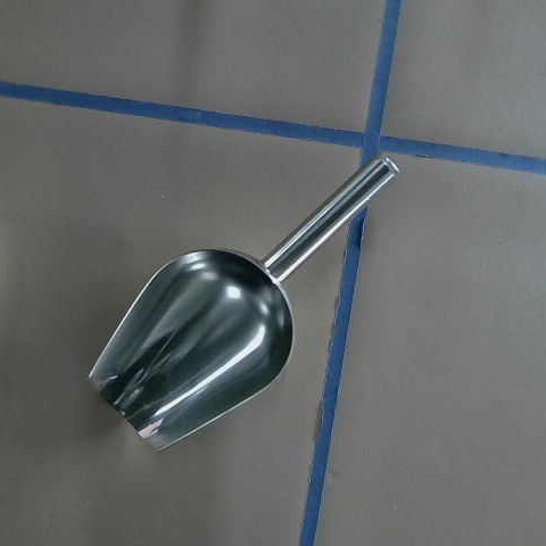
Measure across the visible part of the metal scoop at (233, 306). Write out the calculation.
Physical span: about 23.5 cm
Edges: (124, 416), (383, 157)
Span in the image = sqrt((383 - 124)^2 + (416 - 157)^2) = 366 px
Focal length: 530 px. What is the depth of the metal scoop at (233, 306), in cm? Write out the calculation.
Depth = focal length * physical span / span in the image = 530 * 23.5 / 366 = 34.0 cm
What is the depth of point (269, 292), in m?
0.320
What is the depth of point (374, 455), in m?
0.365
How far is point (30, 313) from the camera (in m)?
0.367
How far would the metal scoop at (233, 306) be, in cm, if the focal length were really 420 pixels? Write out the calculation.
Depth = focal length * physical span / span in the image = 420 * 23.5 / 366 = 27.0 cm
